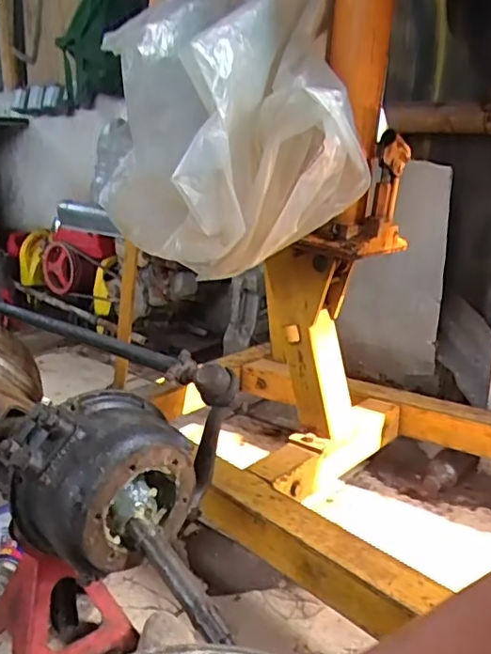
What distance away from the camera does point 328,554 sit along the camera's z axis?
0.78 metres

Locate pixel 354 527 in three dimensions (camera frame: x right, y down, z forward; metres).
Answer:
(0.214, 0.395, 1.164)

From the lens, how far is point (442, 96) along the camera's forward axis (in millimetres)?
1336

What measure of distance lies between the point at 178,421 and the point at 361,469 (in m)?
0.41

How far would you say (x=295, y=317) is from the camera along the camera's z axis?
3.441 feet

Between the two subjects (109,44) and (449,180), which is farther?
(449,180)

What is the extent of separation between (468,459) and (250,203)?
0.77 metres

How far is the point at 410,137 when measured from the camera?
1.41 m

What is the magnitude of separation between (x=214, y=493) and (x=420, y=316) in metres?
0.93

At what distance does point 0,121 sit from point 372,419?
5.963 feet

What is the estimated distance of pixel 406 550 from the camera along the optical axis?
1.12m

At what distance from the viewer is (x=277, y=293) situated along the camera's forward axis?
3.391ft

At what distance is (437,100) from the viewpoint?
4.515ft

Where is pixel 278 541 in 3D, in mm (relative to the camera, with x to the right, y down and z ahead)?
(47, 301, 832)

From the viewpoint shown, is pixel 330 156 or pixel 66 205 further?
pixel 66 205

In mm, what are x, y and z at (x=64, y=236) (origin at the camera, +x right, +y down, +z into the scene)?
(-604, -302, 2022)

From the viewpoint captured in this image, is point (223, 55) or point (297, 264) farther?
point (297, 264)

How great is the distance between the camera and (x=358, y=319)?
1734 mm

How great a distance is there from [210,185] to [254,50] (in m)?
0.17

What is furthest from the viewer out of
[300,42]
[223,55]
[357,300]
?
[357,300]

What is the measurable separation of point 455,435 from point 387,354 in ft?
1.77

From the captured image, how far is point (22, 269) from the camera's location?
2260 mm

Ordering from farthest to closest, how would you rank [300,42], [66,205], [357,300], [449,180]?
[66,205]
[357,300]
[449,180]
[300,42]
